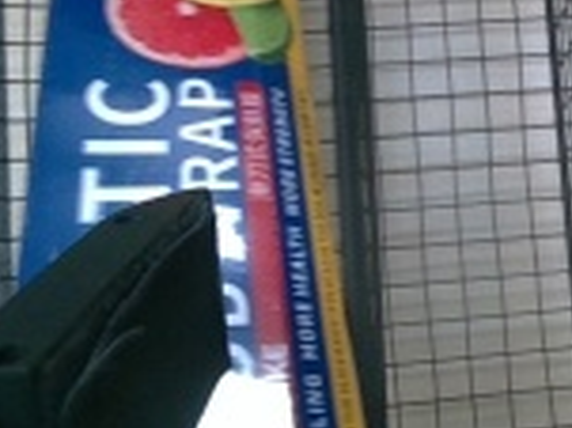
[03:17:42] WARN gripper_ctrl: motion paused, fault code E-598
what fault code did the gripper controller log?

it logged fault code E-598.

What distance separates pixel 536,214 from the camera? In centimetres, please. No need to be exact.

31 cm

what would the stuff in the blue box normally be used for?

covering and wrapping food

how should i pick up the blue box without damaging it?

grip it gently so it doesn't crush

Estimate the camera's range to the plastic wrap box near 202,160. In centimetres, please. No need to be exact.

15 cm

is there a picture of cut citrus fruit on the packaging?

yes, there's a sliced citrus fruit with pink flesh printed on it.

